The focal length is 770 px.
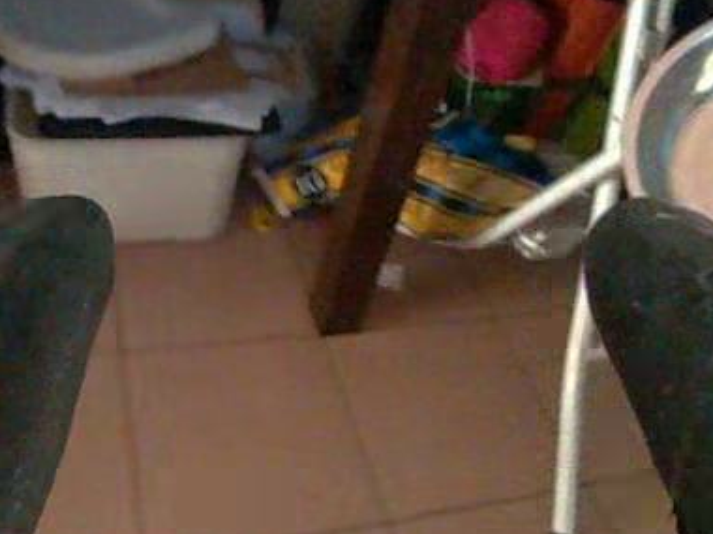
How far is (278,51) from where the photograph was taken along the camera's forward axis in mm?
1032

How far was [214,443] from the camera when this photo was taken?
0.882 meters

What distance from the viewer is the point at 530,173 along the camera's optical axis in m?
1.008

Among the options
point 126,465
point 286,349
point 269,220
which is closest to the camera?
point 126,465

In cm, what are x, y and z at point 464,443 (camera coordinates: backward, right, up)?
(-96.3, 13.1, -21.4)

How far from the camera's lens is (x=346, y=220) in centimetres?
88.8

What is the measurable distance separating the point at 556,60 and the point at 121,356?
29.36 inches

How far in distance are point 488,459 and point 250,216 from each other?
1.550ft

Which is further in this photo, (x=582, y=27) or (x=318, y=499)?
(x=582, y=27)

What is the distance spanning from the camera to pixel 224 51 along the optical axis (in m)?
0.975

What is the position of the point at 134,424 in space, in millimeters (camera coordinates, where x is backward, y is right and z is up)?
(-869, -254, -179)

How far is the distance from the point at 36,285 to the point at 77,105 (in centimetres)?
84.5

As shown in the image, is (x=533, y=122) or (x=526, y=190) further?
(x=533, y=122)

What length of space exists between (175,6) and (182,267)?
1.149 ft

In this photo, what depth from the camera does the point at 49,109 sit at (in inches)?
33.05

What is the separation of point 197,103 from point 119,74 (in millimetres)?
101

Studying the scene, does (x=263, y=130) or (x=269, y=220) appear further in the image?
(x=269, y=220)

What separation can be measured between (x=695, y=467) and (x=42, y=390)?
0.214 feet

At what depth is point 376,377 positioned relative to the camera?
990 mm

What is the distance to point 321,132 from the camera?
3.631 feet

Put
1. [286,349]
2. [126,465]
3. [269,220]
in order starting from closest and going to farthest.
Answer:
[126,465] < [286,349] < [269,220]

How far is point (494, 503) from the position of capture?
0.923 metres

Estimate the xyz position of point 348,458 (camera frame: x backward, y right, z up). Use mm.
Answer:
(-912, -11, -222)
